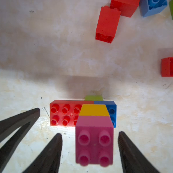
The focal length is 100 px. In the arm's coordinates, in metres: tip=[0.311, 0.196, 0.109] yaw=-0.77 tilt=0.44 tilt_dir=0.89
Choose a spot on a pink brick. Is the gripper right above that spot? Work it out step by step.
Pink brick: at (94, 143)
Going straight down, the gripper lands at: (90, 138)
Error right in the picture ≈ 0.004 m
Error up in the picture ≈ 0.006 m, ignoring height (the point only appears below the landing spot because of the viewpoint)
Picture right, in the arm's axes = (cos(yaw), sin(yaw)) = (cos(-0.77), sin(-0.77)) = (0.718, -0.696)
Picture up, in the arm's axes = (-sin(yaw), cos(yaw)) = (0.696, 0.718)
Move = error right × picture right + error up × picture up = 0.004 × (0.718, -0.696) + 0.006 × (0.696, 0.718) = (0.007, 0.002) m
New position = tip + move = (0.311, 0.196) + (0.007, 0.002) = (0.318, 0.198) m
Distance to move = √(0.007² + 0.002²) = 0.007 m
Lined up (within 0.02 m)? 0.007 < 0.02, so yes
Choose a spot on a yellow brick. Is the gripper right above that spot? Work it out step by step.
Yellow brick: at (93, 110)
Going straight down, the gripper lands at: (90, 138)
Error right in the picture ≈ 0.002 m
Error up in the picture ≈ 0.020 m
Picture right, in the arm's axes = (cos(yaw), sin(yaw)) = (cos(-0.77), sin(-0.77)) = (0.718, -0.696)
Picture up, in the arm's axes = (-sin(yaw), cos(yaw)) = (0.696, 0.718)
Move = error right × picture right + error up × picture up = 0.002 × (0.718, -0.696) + 0.020 × (0.696, 0.718) = (0.015, 0.013) m
New position = tip + move = (0.311, 0.196) + (0.015, 0.013) = (0.326, 0.209) m
Distance to move = √(0.015² + 0.013²) = 0.01985 m
Lined up (within 0.02 m)? 0.01985 < 0.02, so yes
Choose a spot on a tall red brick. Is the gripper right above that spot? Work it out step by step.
Tall red brick: at (107, 24)
Going straight down, the gripper lands at: (90, 138)
Error right in the picture ≈ 0.024 m
Error up in the picture ≈ 0.138 m
Picture right, in the arm's axes = (cos(yaw), sin(yaw)) = (cos(-0.77), sin(-0.77)) = (0.718, -0.696)
Picture up, in the arm's axes = (-sin(yaw), cos(yaw)) = (0.696, 0.718)
Move = error right × picture right + error up × picture up = 0.024 × (0.718, -0.696) + 0.138 × (0.696, 0.718) = (0.113, 0.082) m
New position = tip + move = (0.311, 0.196) + (0.113, 0.082) = (0.424, 0.278) m
Distance to move = √(0.113² + 0.082²) = 0.140 m
Lined up (within 0.02 m)? 0.140 ≥ 0.02, so no
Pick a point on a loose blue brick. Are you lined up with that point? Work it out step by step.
Loose blue brick: at (152, 6)
Going straight down, the gripper lands at: (90, 138)
Error right in the picture ≈ 0.102 m
Error up in the picture ≈ 0.171 m
Picture right, in the arm's axes = (cos(yaw), sin(yaw)) = (cos(-0.77), sin(-0.77)) = (0.718, -0.696)
Picture up, in the arm's axes = (-sin(yaw), cos(yaw)) = (0.696, 0.718)
Move = error right × picture right + error up × picture up = 0.102 × (0.718, -0.696) + 0.171 × (0.696, 0.718) = (0.192, 0.052) m
New position = tip + move = (0.311, 0.196) + (0.192, 0.052) = (0.503, 0.248) m
Distance to move = √(0.192² + 0.052²) = 0.199 m
Lined up (within 0.02 m)? 0.199 ≥ 0.02, so no
